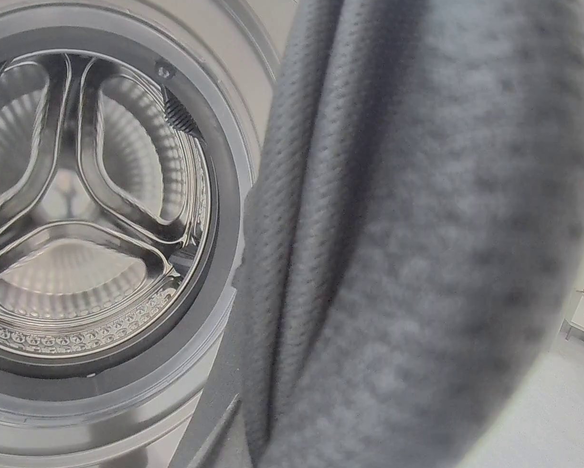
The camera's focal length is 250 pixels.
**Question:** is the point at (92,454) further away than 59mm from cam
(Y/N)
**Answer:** Y.

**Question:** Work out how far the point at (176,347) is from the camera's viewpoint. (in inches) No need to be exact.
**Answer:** 9

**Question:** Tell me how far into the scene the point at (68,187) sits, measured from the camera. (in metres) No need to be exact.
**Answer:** 0.30

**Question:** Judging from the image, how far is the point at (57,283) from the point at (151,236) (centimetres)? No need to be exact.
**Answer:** 20

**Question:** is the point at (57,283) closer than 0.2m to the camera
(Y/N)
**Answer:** N.

